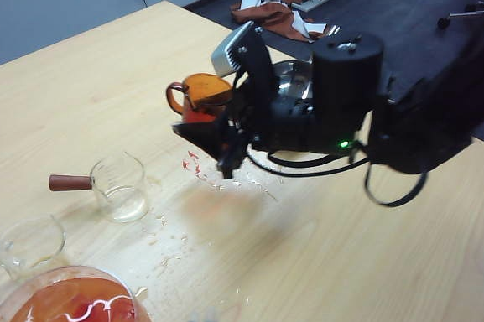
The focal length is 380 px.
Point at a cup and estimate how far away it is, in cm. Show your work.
Position in the image: (206, 92)
Endpoints: (198, 73), (198, 122)
Apparent size = 122 - 73 = 49 px
Real size ~ 5.5 cm
Distance = focal length * real size / apparent size = 380 * 5.5 / 49 = 42.7 cm
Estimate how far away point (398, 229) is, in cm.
47.3
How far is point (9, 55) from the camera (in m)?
1.796
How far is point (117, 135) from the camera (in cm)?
55.4
